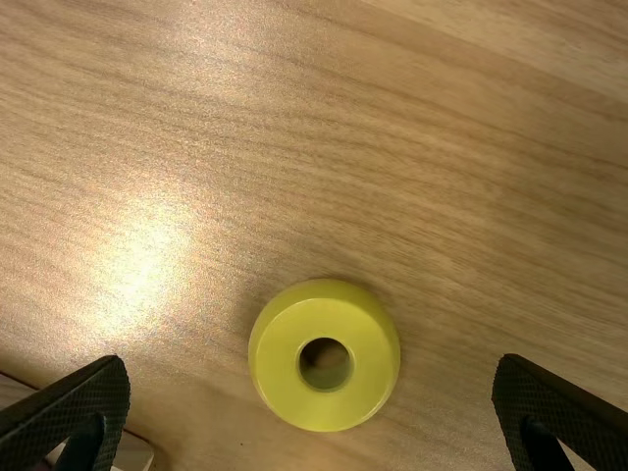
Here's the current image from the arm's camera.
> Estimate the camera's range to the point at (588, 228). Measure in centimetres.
12.8 centimetres
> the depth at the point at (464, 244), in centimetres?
13.1 centimetres
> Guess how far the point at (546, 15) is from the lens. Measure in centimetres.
12.3 centimetres
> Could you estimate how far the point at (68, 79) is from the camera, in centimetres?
13.3 centimetres
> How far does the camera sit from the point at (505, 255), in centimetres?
13.0 centimetres
